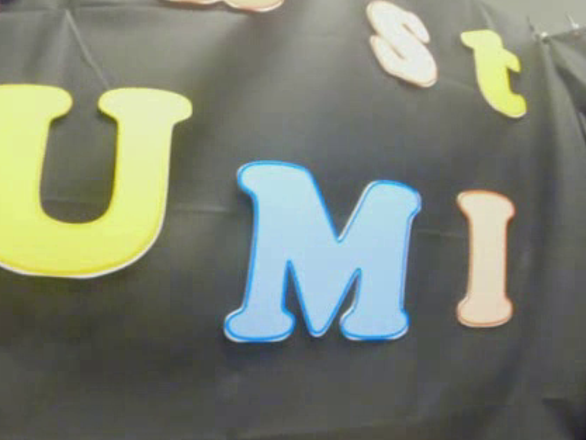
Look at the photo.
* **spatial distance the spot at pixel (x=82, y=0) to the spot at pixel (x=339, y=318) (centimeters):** 75.9
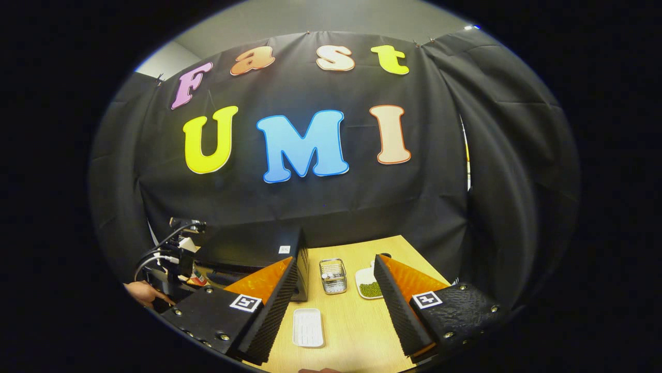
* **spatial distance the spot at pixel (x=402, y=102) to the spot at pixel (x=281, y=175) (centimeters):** 65.4
